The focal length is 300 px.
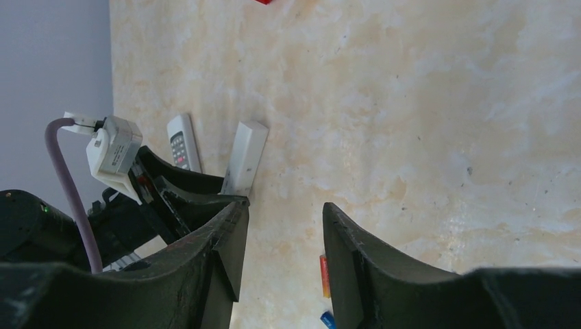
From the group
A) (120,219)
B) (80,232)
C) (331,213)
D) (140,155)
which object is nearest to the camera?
(331,213)

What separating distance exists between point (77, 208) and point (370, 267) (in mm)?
283

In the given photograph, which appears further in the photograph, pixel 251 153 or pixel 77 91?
pixel 77 91

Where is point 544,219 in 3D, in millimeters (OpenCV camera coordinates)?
(166, 35, 192)

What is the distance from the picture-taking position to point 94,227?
0.285 metres

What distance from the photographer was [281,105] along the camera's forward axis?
0.335 m

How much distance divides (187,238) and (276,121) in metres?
0.259

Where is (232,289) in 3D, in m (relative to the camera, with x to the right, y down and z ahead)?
(-0.022, 0.046, 0.110)

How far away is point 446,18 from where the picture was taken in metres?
0.219

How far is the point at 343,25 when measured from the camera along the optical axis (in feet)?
0.902

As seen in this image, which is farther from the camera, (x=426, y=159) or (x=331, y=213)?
(x=426, y=159)

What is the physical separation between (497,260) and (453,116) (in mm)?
109

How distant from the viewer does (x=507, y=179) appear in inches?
7.99

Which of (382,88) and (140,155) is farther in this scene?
(140,155)

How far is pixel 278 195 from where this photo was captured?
1.153 ft

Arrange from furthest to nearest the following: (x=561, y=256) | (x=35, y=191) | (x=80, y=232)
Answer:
(x=35, y=191) > (x=80, y=232) > (x=561, y=256)

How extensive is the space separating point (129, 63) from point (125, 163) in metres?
0.435

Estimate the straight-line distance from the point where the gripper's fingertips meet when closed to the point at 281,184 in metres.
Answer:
0.197

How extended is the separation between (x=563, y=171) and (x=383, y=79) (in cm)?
14.0

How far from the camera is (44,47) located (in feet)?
2.031

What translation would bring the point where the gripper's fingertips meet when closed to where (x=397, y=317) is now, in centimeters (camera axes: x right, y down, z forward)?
(2.3, 0.7, -9.6)

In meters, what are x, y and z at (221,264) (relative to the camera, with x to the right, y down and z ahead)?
(-0.022, 0.031, 0.094)

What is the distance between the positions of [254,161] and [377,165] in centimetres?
15.4

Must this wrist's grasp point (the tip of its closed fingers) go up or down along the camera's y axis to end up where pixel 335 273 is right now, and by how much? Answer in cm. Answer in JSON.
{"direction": "down", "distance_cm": 1.9}

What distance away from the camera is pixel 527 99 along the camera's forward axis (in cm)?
19.2

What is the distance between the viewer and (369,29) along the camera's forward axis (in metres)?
0.259

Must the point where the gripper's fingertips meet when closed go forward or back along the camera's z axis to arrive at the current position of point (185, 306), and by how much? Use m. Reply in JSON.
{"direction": "back", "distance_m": 0.087}
